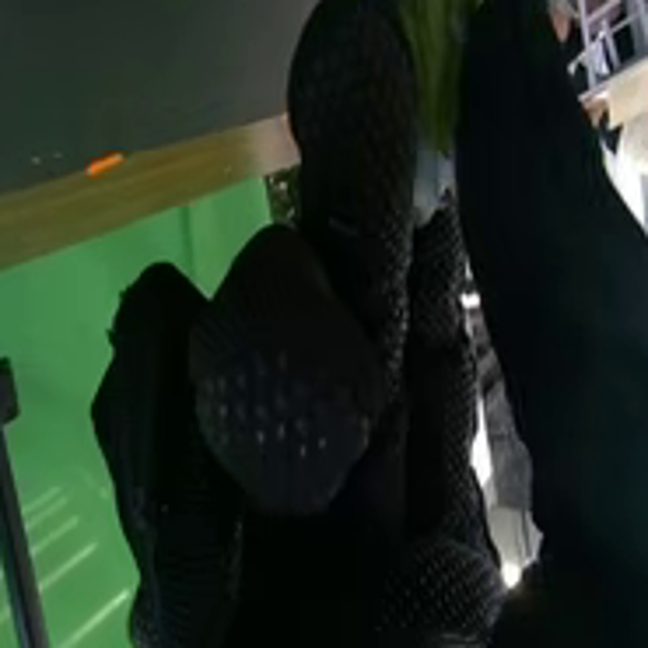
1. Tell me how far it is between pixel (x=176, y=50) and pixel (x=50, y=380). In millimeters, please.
That's roughly 1009mm.
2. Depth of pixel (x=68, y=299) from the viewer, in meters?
1.009m, roughly.
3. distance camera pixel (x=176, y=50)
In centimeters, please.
Maybe 20.1cm.
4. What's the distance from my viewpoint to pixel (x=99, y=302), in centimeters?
I'd say 106.0cm.
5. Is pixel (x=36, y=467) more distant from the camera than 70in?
no
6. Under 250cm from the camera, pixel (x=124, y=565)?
yes
